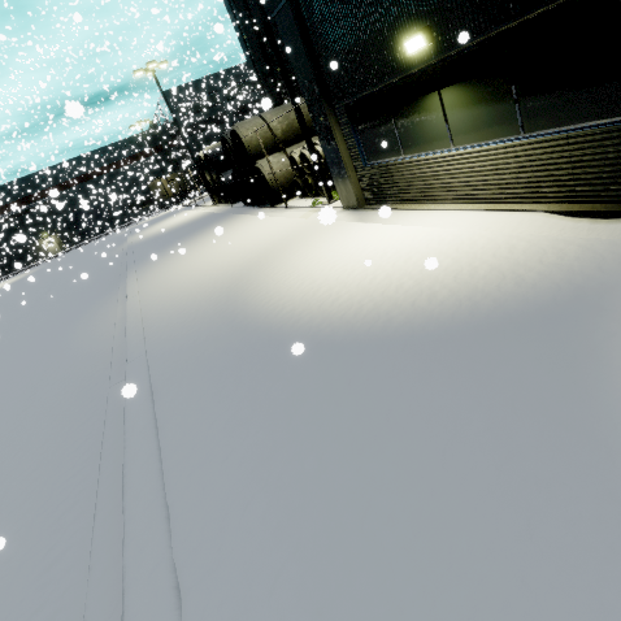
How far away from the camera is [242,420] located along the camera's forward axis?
402 centimetres

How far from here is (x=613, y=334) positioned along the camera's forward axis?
3.15m

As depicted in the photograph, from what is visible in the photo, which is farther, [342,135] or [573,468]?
[342,135]

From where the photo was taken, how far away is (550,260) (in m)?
4.49

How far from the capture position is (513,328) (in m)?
3.69

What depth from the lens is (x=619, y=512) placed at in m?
2.09

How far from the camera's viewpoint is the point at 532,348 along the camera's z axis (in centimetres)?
337

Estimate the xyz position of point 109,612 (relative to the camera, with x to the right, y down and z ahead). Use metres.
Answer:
(-1.37, 2.06, 2.91)

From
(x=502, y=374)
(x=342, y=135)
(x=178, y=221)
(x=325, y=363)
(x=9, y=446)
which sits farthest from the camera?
(x=178, y=221)

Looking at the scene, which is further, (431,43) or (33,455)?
(431,43)

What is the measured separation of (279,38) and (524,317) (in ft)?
94.9

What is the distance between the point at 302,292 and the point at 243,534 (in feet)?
13.5

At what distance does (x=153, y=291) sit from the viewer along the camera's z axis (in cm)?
1082

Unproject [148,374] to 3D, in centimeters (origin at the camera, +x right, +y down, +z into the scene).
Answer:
(-228, 90, 587)

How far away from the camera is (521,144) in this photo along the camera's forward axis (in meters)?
6.15

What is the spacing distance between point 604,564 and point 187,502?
2687 millimetres

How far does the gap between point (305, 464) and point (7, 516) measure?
12.1 feet

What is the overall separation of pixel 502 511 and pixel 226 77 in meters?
73.2

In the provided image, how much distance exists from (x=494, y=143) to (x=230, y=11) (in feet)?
104

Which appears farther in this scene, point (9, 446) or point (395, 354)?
point (9, 446)

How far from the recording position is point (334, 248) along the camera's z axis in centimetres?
805

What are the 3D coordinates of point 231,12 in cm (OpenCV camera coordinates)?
(-584, -2211, 2992)

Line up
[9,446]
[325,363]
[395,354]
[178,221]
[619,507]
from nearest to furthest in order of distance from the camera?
1. [619,507]
2. [395,354]
3. [325,363]
4. [9,446]
5. [178,221]
